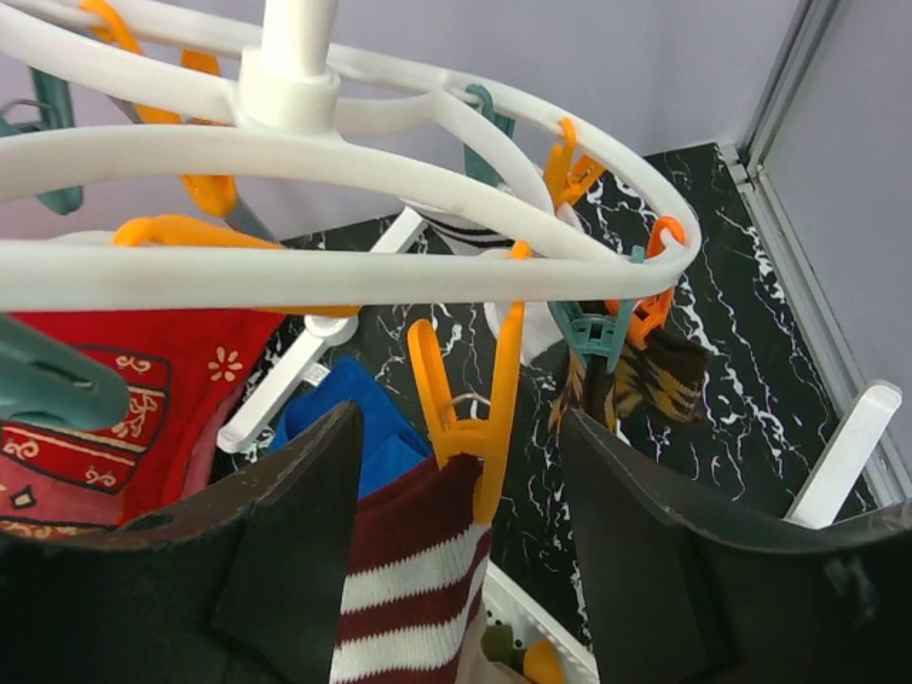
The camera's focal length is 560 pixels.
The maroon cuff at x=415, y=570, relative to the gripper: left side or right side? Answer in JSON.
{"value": "left"}
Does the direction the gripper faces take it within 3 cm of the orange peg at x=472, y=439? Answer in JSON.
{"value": true}
